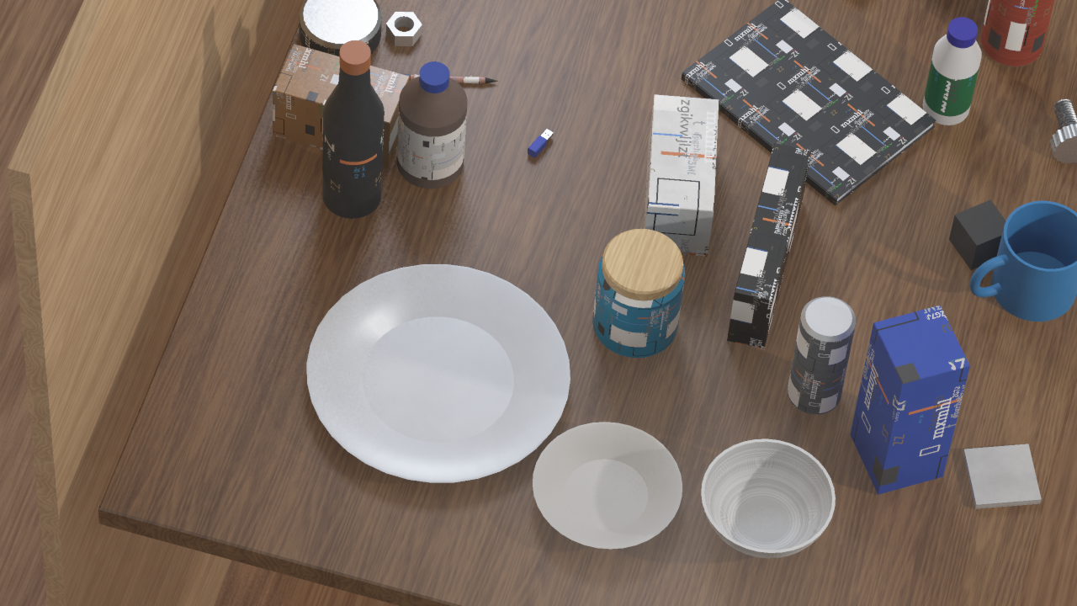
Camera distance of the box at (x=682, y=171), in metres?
Approximately 4.09 m
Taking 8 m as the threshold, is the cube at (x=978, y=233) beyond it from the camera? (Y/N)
N
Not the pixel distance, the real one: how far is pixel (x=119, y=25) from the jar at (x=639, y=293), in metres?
Approximately 0.61 m
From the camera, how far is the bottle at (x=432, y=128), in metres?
Approximately 4.08 m
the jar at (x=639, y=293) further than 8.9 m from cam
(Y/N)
N
